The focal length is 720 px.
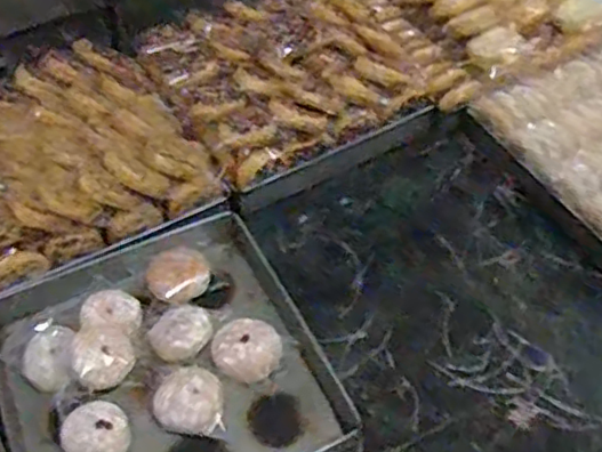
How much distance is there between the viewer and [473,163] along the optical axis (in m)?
1.292

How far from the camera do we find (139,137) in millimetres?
1086

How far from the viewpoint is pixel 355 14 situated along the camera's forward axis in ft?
4.436

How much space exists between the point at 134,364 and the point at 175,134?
0.356m

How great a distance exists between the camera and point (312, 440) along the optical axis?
0.936 meters

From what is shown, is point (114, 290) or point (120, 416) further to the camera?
point (114, 290)

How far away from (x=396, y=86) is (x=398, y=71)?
0.025 metres

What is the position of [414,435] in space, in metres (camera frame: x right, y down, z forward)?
(0.150, 0.279, 0.964)

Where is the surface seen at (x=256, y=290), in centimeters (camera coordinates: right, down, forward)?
(-7.0, 10.1, 113.1)

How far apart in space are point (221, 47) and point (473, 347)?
65.1 cm

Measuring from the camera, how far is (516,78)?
51.41 inches

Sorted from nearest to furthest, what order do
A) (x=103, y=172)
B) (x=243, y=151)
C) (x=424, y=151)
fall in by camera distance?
1. (x=103, y=172)
2. (x=243, y=151)
3. (x=424, y=151)

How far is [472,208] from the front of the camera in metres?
1.224

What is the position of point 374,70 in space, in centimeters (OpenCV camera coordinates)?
(12.2, -26.1, 122.8)

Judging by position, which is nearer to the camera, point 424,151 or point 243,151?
point 243,151

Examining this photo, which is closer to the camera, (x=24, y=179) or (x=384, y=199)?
(x=24, y=179)

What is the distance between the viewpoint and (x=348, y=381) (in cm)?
100.1

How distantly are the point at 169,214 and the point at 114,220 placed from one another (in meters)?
0.087

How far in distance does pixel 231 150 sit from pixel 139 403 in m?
0.417

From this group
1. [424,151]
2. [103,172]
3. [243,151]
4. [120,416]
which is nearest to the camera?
[120,416]

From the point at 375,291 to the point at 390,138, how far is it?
308 mm

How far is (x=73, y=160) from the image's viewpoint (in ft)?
3.496

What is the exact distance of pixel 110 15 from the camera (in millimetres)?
1322
